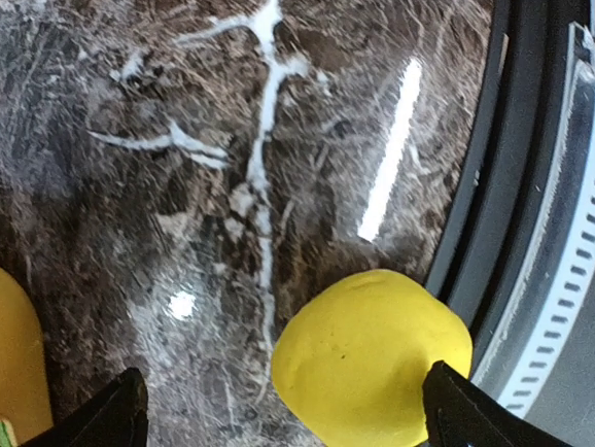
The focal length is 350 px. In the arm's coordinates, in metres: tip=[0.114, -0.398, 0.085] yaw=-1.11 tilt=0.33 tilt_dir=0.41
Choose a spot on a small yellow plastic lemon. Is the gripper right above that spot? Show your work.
Small yellow plastic lemon: at (354, 356)
Spot straight below the gripper: (284, 337)
Offset right in the image ≈ 0.023 m
Offset up in the image ≈ 0.001 m
Image right, in the arm's axes = (cos(yaw), sin(yaw)) = (cos(-1.11), sin(-1.11)) = (0.445, -0.896)
Image up, in the arm's axes = (-sin(yaw), cos(yaw)) = (0.896, 0.445)
Move = offset right * image right + offset up * image up = 0.023 * (0.445, -0.896) + 0.001 * (0.896, 0.445) = (0.011, -0.020) m
New position = tip + move = (0.114, -0.398) + (0.011, -0.020) = (0.125, -0.418) m
Distance to move = sqrt(0.011^2 + (-0.020)^2) = 0.023 m
Lined up (within 0.02 m)? 0.023 >= 0.02, so no
